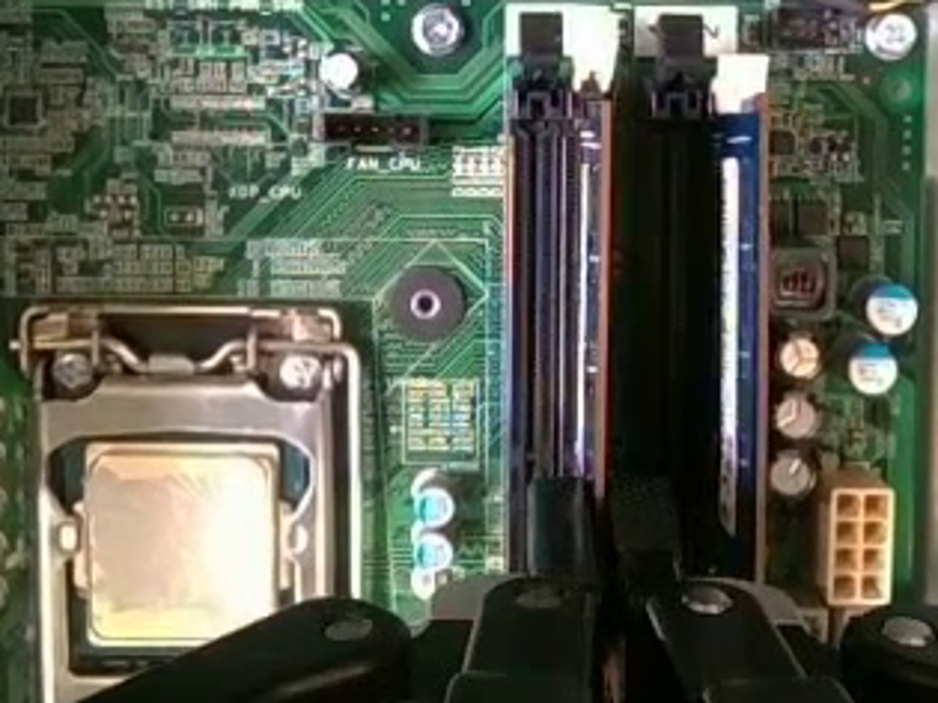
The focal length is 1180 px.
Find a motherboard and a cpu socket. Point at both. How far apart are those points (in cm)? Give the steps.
Motherboard: at (25, 338), depth: about 18.2 cm
Cpu socket: at (198, 427), depth: about 18.5 cm
Gap in the image plane: about 3.0 cm
Depth gap = 18.5 - 18.2 = 0.3 cm
Total distance = sqrt(gap in the image plane^2 + depth gap^2) = sqrt(3.0^2 + 0.3^2) = 3.0 cm
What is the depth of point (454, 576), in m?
0.191
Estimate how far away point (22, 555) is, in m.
0.185
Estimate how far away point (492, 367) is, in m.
0.189
